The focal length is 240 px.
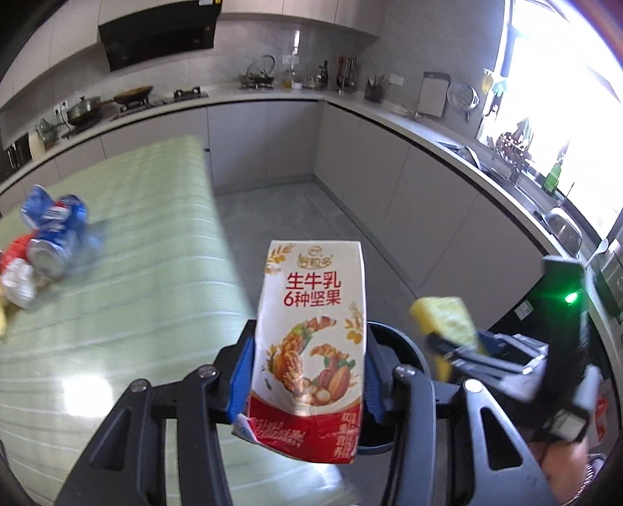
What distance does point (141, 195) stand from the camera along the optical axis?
0.967ft

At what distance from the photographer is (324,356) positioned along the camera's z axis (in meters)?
0.09

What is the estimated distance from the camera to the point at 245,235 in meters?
1.51

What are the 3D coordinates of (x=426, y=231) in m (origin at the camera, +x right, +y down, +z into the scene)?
(0.635, -0.171, 1.101)

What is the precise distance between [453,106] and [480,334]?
1.67m

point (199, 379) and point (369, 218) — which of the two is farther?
point (369, 218)

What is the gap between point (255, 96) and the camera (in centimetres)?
131.5

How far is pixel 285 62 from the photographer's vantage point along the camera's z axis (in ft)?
5.08

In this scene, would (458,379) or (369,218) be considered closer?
(458,379)

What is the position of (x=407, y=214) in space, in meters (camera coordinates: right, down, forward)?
(0.571, -0.274, 1.185)

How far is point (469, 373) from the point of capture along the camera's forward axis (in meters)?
0.11

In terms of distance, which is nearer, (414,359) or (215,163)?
(414,359)

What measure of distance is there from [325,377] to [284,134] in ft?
6.12

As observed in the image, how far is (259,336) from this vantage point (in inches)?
4.08

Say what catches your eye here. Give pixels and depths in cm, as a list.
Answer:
- L-shaped kitchen counter (350,104): 129.4 cm
- sponge (448,314): 19.6 cm
- green striped table (136,233): 24.0 cm
- dark round bin (396,338): 41.5 cm

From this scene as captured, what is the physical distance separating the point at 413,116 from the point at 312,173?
3.360 ft

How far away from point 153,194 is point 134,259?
13.6 centimetres

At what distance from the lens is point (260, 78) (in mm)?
1418
